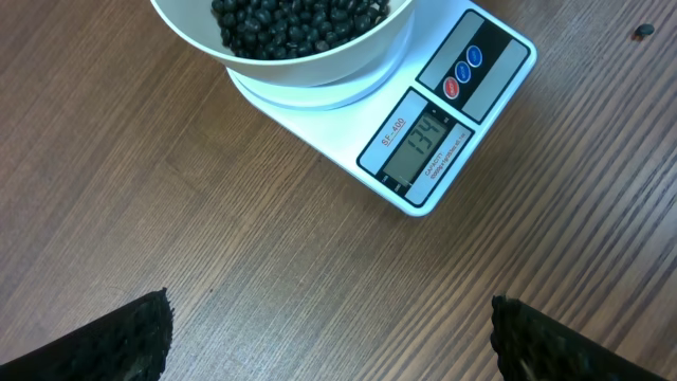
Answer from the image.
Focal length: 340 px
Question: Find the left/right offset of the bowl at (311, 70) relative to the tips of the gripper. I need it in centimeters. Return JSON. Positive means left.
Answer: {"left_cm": 1.4}

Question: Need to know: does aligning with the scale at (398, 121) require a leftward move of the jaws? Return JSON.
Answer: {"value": false}

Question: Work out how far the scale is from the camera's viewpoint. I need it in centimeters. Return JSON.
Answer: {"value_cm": 24.0}

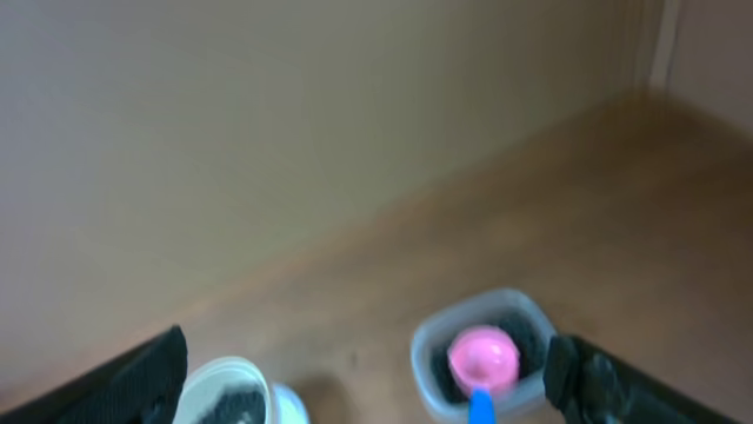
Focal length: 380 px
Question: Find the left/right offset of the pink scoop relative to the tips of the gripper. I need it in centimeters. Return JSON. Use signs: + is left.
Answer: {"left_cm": -12.9}

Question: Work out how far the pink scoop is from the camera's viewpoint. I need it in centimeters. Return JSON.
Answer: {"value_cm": 44.3}

